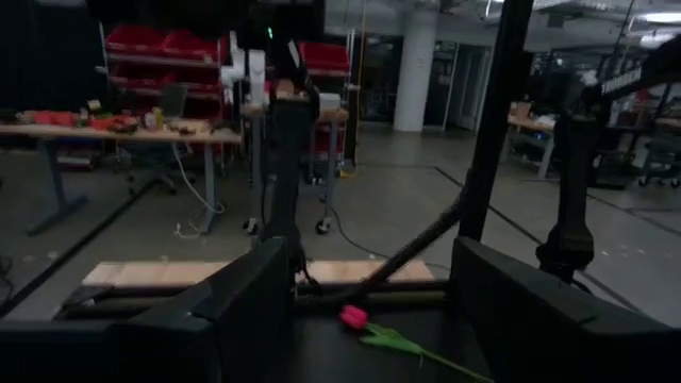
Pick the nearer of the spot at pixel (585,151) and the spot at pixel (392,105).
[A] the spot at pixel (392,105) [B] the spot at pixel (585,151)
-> [B]
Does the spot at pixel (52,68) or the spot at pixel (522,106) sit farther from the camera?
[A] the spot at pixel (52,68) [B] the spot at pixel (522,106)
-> [B]
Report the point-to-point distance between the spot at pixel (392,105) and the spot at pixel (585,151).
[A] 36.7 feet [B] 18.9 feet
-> [B]
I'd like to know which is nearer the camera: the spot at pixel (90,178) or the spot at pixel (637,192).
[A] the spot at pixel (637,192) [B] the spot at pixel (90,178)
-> [B]
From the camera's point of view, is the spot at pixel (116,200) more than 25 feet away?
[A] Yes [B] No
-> [B]
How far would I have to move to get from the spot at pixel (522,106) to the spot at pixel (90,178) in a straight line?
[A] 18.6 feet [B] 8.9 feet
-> [A]
